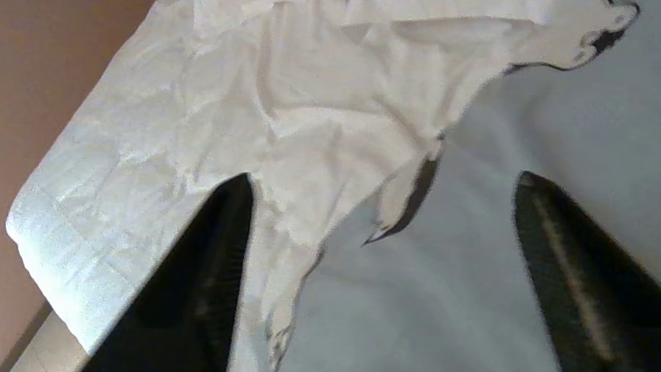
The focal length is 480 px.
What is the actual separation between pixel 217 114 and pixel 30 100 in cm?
150.1

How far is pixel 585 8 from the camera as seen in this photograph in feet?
0.836

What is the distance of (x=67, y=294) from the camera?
0.785 m

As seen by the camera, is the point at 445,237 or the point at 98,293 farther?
the point at 98,293

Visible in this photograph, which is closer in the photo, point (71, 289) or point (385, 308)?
point (385, 308)

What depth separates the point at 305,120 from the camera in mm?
660

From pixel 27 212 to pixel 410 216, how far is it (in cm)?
115.2

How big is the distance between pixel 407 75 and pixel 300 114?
17.0 centimetres

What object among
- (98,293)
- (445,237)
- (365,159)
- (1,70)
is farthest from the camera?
(1,70)

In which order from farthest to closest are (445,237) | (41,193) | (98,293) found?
(41,193) → (98,293) → (445,237)

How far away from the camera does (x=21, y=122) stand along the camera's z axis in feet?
6.338

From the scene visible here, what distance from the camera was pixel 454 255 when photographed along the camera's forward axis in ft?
0.653

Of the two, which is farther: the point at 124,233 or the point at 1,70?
the point at 1,70

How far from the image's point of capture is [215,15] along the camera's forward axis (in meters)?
1.015

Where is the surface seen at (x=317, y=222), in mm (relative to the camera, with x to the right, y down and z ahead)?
(-13, 41, 537)

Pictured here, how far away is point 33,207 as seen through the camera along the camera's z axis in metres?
1.109

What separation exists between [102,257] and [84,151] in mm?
442

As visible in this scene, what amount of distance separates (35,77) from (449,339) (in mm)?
2179

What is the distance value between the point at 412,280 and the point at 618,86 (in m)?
0.116

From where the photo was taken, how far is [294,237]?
55.0 centimetres

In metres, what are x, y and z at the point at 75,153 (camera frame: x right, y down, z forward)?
(-0.599, -0.075, 1.143)

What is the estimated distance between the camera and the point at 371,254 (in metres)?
0.245

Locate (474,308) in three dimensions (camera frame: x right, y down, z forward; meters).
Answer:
(0.054, 0.046, 0.176)
